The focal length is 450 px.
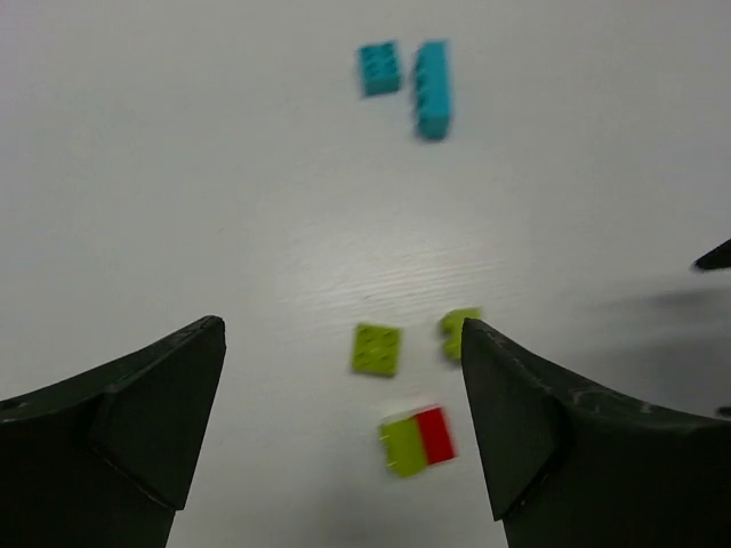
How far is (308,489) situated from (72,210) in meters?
0.280

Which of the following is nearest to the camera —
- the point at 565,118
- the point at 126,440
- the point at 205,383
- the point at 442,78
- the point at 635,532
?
the point at 635,532

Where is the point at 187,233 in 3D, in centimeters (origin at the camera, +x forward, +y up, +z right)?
(34.5, 3.5, -13.0)

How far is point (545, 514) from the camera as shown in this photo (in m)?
0.084

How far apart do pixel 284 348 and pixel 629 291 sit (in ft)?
0.833

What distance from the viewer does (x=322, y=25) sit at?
0.379 metres

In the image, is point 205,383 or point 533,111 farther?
point 533,111

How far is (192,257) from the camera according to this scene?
341mm

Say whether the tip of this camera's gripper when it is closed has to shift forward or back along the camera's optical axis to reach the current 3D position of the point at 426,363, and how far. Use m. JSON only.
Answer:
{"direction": "forward", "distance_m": 0.169}

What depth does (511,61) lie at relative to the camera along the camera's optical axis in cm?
36.6

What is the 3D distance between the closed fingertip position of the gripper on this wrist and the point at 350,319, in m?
0.178

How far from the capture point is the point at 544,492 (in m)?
0.085

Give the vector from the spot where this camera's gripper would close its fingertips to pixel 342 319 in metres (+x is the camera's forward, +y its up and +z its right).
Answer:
(0.177, -0.013, -0.005)

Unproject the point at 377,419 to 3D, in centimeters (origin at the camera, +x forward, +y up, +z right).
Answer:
(31.2, -9.8, 1.4)

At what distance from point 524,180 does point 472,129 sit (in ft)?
0.191

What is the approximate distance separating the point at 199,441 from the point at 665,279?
13.25 inches

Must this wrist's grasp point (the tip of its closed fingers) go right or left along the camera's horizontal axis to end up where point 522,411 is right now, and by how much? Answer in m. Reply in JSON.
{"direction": "right", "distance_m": 0.041}

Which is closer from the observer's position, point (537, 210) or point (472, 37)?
point (537, 210)

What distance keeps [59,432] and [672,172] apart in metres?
0.410

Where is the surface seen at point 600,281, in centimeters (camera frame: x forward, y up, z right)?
(32.6, -0.2, 17.8)

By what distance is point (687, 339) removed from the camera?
315 millimetres

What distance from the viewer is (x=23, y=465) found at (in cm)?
6.3

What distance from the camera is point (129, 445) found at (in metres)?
0.092

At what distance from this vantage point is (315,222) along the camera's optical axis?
34.3 cm

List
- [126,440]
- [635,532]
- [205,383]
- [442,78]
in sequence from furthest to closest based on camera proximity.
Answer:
[442,78]
[205,383]
[126,440]
[635,532]
